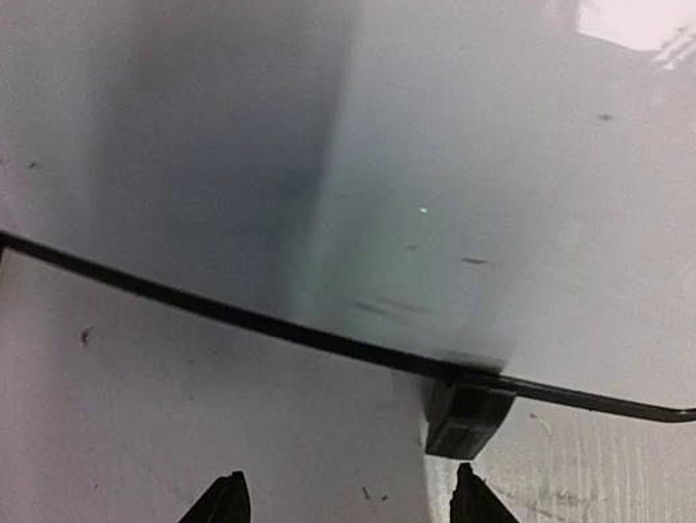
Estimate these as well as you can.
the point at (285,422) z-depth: 122 millimeters
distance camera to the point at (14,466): 116 millimeters
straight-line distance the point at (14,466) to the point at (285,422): 100 millimeters
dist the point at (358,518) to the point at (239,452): 39 millimeters
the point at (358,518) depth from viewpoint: 117 millimeters
